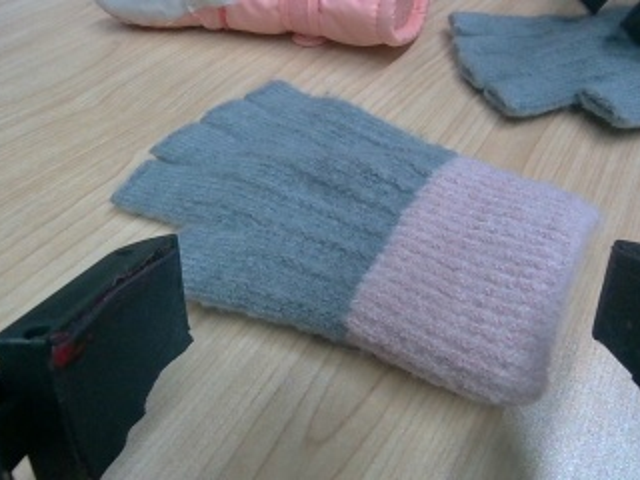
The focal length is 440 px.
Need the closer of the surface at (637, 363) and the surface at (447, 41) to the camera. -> The surface at (637, 363)
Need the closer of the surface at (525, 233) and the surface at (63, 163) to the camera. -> The surface at (525, 233)
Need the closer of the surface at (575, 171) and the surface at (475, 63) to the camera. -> The surface at (575, 171)
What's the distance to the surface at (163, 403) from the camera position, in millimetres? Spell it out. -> One hundred twenty millimetres
